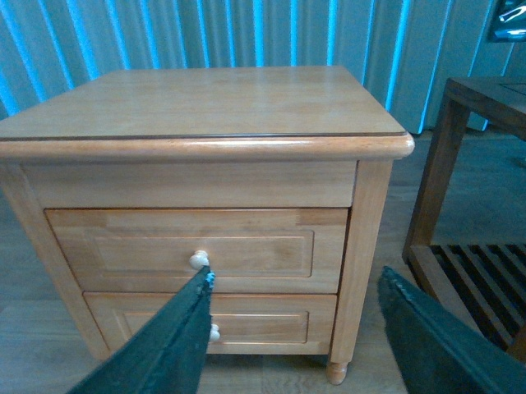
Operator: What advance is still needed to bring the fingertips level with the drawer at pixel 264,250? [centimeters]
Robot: Roughly 25.7 cm ahead of the tips.
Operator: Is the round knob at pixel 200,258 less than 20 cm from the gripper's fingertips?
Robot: nope
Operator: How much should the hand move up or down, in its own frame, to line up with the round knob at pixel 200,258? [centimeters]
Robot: It's 19.8 cm down in the gripper's frame.
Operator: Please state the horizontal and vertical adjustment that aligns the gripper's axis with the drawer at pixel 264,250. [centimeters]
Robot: It's 0.8 cm left and 19.7 cm down in the gripper's frame.
